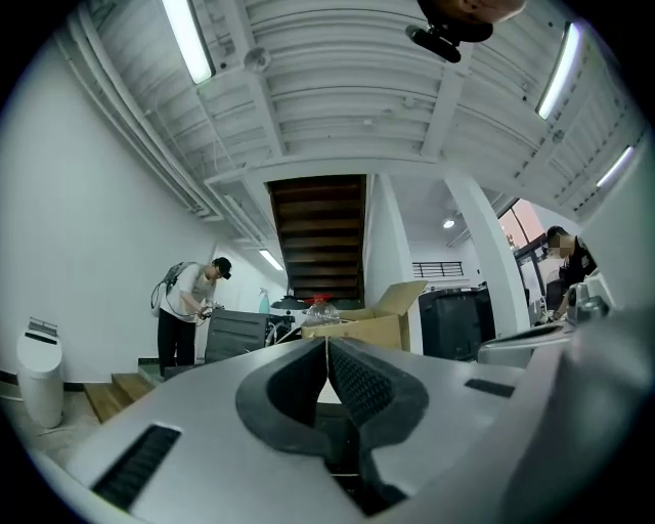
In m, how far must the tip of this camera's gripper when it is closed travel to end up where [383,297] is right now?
1.286

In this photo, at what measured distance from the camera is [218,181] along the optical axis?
5.159 ft

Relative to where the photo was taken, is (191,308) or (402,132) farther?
(402,132)

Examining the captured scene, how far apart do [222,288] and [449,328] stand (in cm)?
344.0

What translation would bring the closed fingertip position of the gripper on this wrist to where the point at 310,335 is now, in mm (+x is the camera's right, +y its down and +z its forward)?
(-95, 343, 673)

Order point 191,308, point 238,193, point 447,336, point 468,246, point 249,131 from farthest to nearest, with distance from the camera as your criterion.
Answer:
point 468,246
point 238,193
point 249,131
point 191,308
point 447,336

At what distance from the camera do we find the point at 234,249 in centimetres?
309.2

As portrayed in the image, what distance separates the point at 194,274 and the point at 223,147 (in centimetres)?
133.5

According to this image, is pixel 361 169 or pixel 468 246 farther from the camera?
pixel 468 246

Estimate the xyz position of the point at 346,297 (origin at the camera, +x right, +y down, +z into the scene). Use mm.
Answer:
(384, 699, 2962)

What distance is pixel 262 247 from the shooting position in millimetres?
3184

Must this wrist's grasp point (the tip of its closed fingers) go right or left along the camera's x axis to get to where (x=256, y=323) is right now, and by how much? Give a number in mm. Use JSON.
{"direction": "left", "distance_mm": 490}

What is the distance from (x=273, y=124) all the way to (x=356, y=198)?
1.347 meters

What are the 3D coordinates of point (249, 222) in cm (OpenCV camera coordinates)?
(-128.2, -64.8, 235.9)

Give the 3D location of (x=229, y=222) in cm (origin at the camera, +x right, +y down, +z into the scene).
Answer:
(-173.0, -69.9, 245.2)

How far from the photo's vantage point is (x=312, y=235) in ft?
7.834

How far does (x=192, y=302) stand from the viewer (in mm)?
1130

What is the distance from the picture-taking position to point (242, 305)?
10.639 feet

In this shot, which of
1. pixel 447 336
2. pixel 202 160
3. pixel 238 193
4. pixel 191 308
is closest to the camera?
pixel 447 336

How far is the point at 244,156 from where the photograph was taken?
5.144 feet

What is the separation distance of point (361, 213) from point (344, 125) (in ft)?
3.645

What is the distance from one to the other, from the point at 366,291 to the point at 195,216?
3.198 metres

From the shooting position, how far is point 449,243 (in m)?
6.303

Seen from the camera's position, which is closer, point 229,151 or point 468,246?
point 229,151

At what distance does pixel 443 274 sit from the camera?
591.5 centimetres

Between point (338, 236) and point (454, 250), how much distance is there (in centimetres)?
716.9

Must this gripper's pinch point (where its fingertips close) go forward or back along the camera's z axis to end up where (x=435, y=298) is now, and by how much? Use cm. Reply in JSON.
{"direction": "forward", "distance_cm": 96.2}
